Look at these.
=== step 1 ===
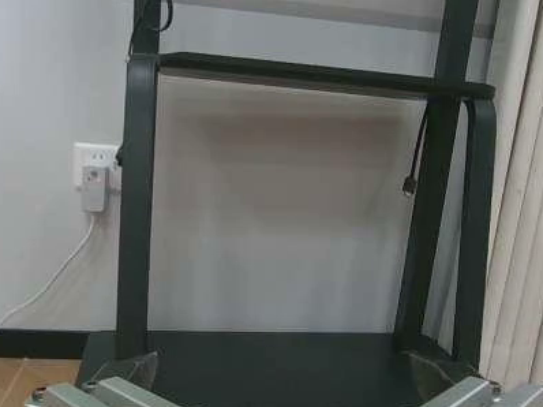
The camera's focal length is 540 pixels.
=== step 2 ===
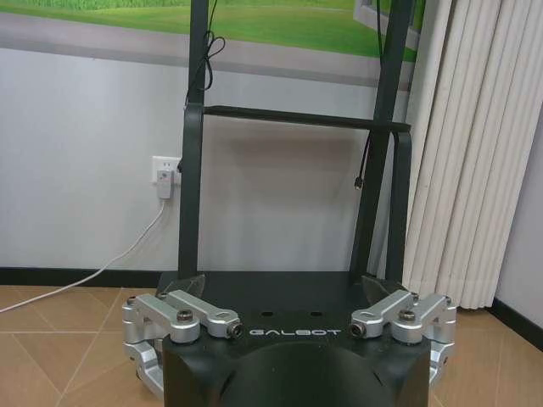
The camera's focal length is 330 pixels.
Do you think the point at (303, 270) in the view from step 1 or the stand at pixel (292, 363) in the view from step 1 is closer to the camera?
The stand at pixel (292, 363) in the view from step 1.
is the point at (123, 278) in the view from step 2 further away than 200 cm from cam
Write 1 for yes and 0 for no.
0
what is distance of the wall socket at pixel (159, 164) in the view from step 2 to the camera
97.4 cm.
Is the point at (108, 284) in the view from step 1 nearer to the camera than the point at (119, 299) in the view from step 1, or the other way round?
The point at (119, 299) in the view from step 1.
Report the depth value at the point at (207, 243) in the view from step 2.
106.2 cm.
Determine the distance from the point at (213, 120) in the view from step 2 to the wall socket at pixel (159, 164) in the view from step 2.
20.4 cm.
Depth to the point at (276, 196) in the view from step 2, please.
105.1 cm.
